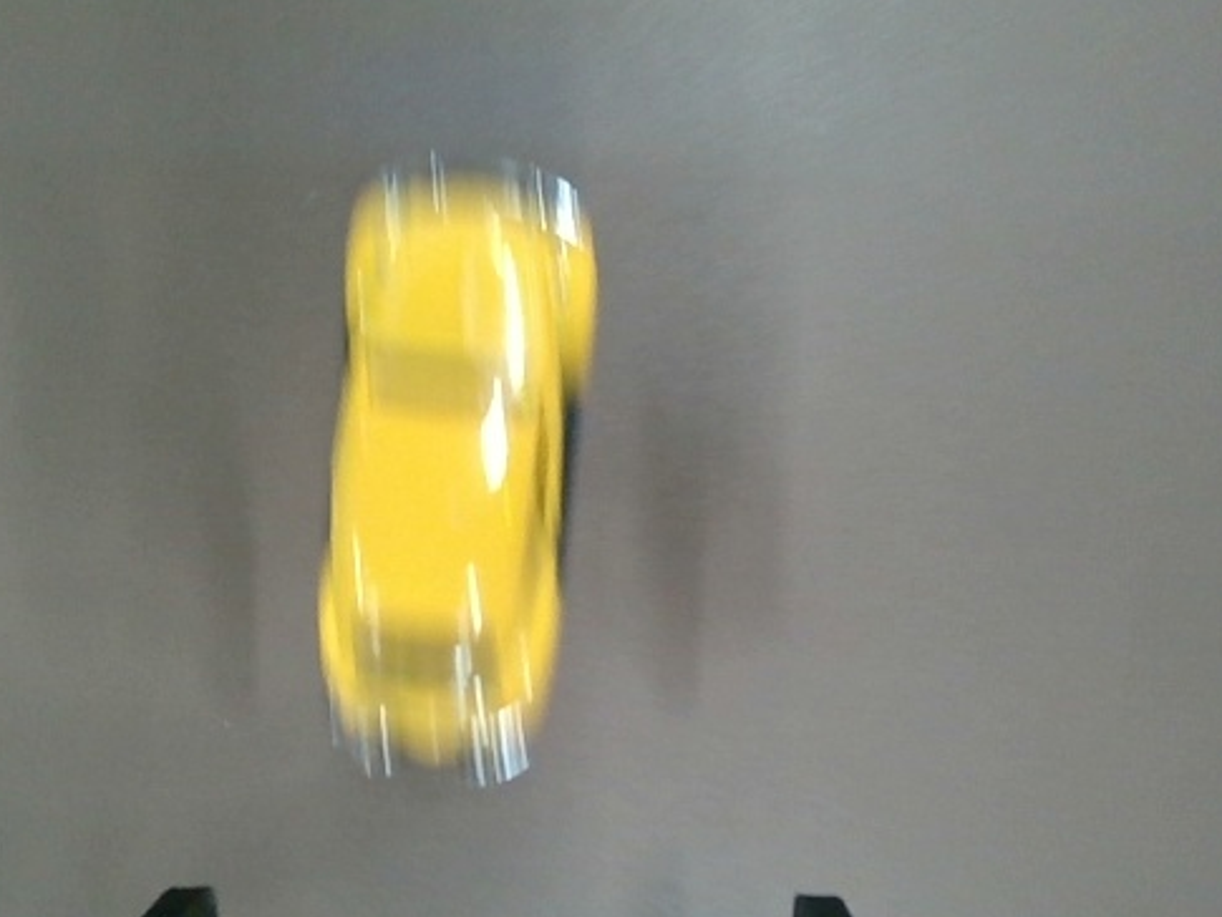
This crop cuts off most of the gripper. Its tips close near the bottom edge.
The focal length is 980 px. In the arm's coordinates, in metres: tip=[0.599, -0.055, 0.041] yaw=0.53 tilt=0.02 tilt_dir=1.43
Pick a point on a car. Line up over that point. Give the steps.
Car: pixel (467, 293)
Going straight down, the gripper lands at: (522, 824)
Offset right in the image ≈ -0.003 m
Offset up in the image ≈ 0.098 m
Image right, in the arm's axes = (cos(yaw), sin(yaw)) = (cos(0.53), sin(0.53)) = (0.863, 0.506)
Image up, in the arm's axes = (-sin(yaw), cos(yaw)) = (-0.506, 0.863)
Move = offset right · image right + offset up · image up = -0.003 · (0.863, 0.506) + 0.098 · (-0.506, 0.863) = (-0.052, 0.083) m
Goal = tip + move = (0.599, -0.055) + (-0.052, 0.083) = (0.547, 0.028) m
Length of the move = √((-0.052)² + 0.083²) = 0.098 m
Lined up before moving (within 0.02 m)? 0.098 ≥ 0.02, so no
